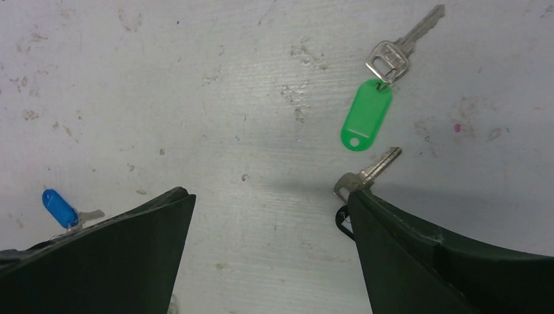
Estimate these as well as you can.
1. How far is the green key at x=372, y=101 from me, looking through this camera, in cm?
18.6 cm
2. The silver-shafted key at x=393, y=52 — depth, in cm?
17.9 cm
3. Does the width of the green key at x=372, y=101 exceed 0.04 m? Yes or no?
No
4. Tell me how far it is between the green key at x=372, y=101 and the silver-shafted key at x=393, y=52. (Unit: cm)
3.2 cm
